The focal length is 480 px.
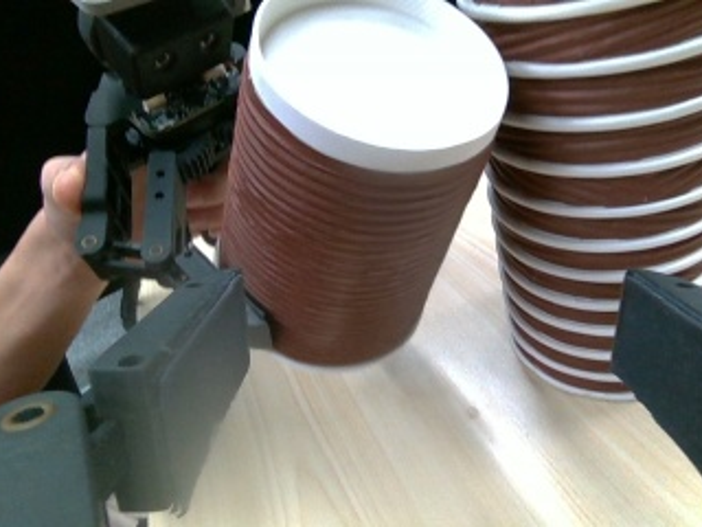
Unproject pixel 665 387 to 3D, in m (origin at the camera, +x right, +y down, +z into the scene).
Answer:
(0.056, 0.022, 0.080)

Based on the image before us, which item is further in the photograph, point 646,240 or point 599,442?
point 599,442

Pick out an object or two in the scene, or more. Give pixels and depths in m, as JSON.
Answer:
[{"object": "cup", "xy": [363, 187], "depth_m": 0.105}]

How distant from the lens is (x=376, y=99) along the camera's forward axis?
10.8 cm

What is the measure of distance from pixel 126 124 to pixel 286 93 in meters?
0.118

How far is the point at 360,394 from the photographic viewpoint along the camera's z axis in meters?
0.241

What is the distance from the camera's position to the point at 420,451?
0.207 meters

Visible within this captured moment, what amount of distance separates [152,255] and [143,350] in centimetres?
10.4

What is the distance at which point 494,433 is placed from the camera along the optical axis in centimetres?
20.2

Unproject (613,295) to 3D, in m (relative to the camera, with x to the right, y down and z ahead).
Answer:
(0.092, 0.011, 0.161)

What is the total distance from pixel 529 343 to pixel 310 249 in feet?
0.415

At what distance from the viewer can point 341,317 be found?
144mm

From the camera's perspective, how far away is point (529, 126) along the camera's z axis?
13.6 centimetres

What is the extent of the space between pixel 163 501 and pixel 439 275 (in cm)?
24.0

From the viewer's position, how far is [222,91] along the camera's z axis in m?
0.197

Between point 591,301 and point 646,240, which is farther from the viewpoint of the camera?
point 591,301

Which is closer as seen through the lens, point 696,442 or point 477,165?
point 696,442

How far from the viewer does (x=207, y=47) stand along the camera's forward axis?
0.186m
